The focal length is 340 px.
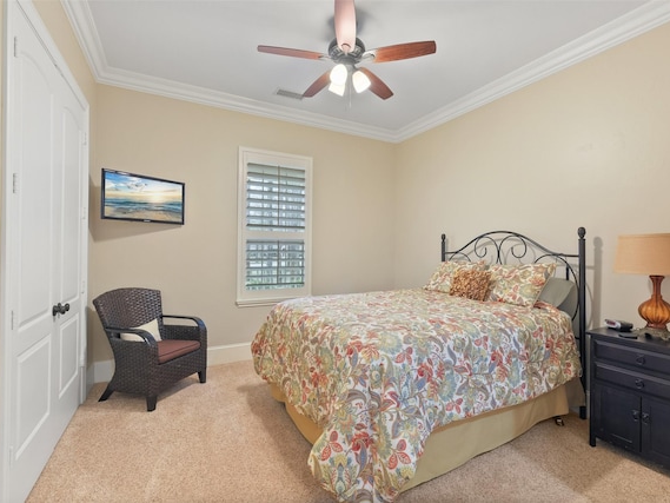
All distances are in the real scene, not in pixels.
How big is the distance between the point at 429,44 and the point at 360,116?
221 cm

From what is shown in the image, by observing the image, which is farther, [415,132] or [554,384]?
[415,132]

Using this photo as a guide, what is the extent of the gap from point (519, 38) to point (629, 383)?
263 centimetres

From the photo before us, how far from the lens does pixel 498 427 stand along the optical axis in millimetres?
2189

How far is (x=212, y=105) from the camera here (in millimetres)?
3831

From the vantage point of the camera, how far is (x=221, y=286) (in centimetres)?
392

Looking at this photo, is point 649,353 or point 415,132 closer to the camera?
point 649,353

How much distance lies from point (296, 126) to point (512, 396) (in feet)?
12.1

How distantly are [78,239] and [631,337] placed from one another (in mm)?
4043

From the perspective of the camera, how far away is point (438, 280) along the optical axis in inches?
139

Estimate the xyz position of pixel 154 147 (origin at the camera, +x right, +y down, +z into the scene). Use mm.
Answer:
(-1865, -1074, 3569)

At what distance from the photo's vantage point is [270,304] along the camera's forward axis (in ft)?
13.7

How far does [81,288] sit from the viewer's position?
2.88m

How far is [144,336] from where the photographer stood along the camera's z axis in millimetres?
2785

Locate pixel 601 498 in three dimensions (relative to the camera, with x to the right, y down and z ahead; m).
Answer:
(1.40, 1.30, 1.76)

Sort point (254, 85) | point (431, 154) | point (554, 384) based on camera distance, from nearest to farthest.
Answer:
point (554, 384) → point (254, 85) → point (431, 154)

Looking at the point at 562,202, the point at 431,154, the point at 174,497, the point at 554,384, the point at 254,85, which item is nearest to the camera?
the point at 174,497

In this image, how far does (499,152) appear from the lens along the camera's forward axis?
3.49 m

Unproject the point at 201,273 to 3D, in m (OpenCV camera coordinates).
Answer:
(-1.48, 0.25, 3.81)

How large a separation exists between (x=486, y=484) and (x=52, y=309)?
2777mm

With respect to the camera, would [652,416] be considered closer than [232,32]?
Yes

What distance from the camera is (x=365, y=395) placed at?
164 centimetres

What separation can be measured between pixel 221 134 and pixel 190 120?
34 cm
